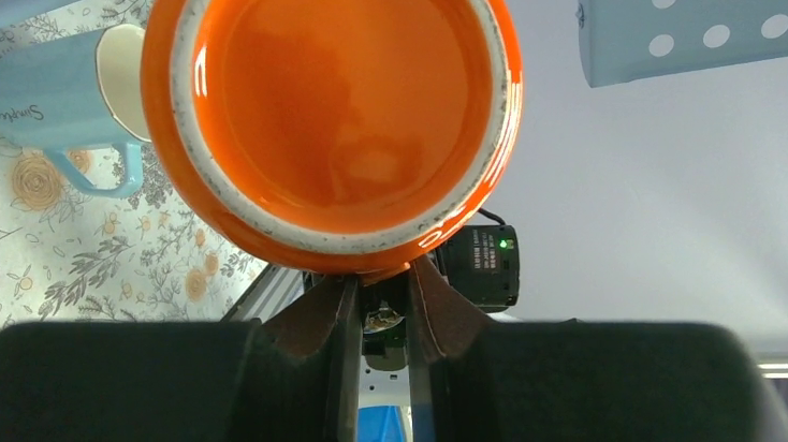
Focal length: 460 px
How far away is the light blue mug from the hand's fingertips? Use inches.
10.5
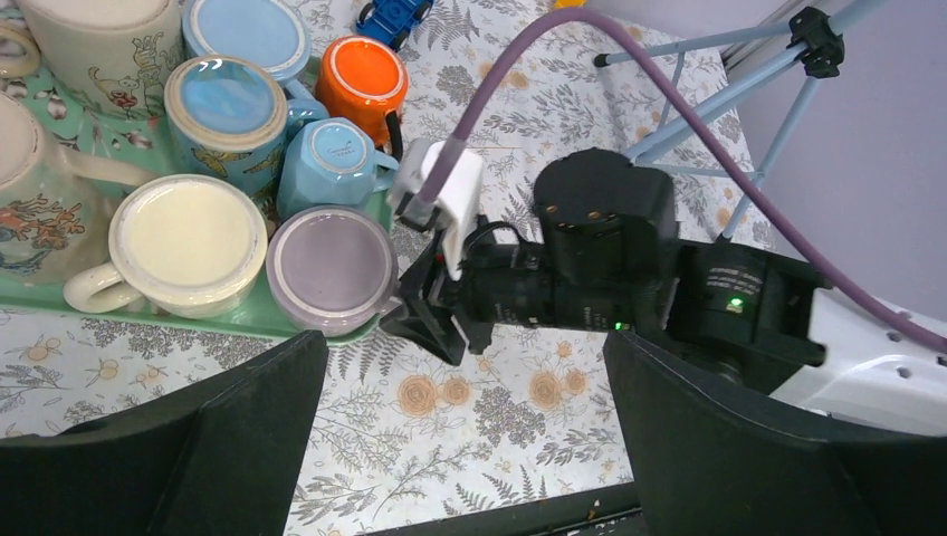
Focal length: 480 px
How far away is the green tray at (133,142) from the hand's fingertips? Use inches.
17.1
